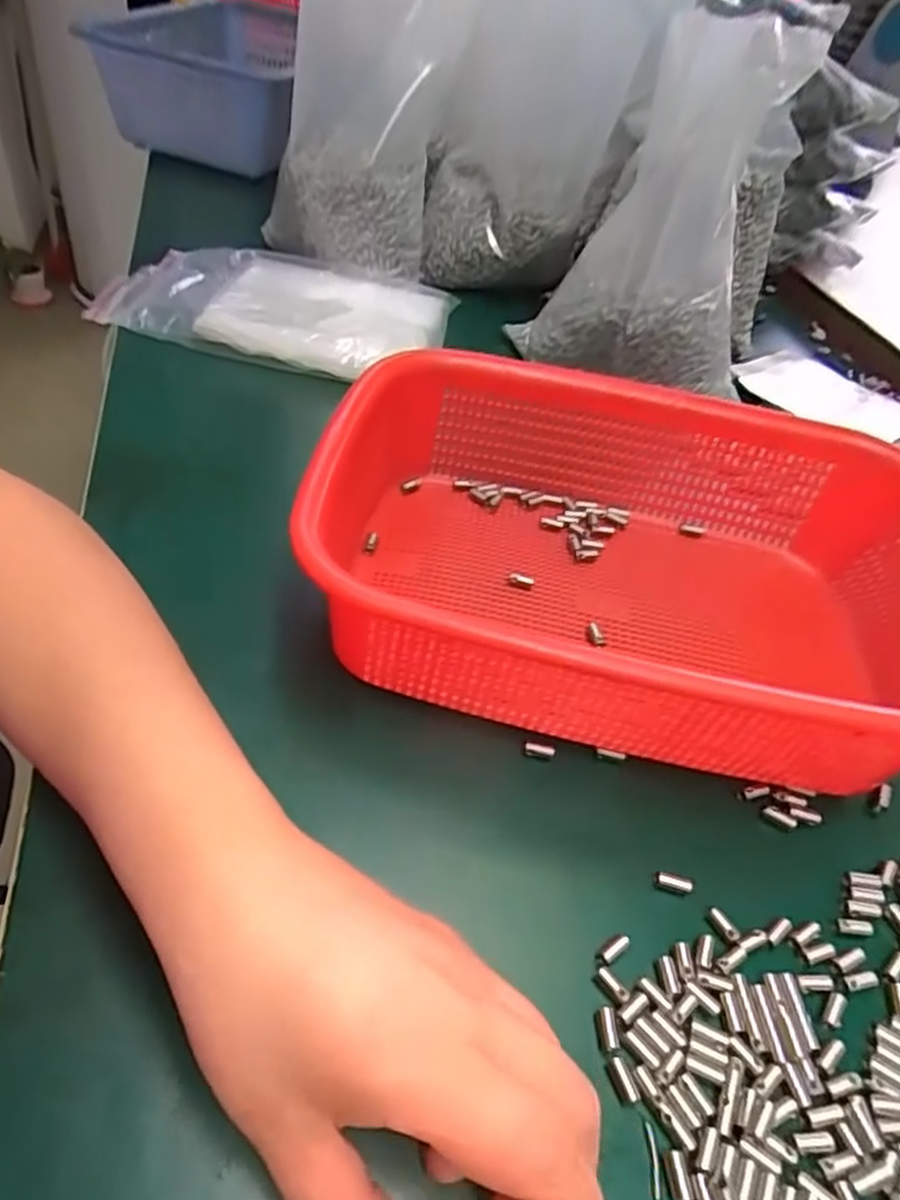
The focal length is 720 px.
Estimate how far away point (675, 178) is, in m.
0.394
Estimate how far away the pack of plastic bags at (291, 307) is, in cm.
54.3
